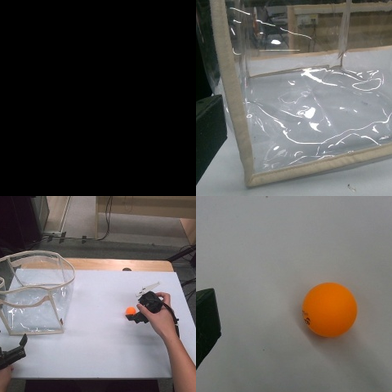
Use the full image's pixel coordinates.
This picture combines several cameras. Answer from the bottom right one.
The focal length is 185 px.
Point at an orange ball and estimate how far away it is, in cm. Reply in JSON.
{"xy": [330, 310], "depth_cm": 12.3}
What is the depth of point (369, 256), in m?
0.170
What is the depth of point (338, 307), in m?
0.124
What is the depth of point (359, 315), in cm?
15.6
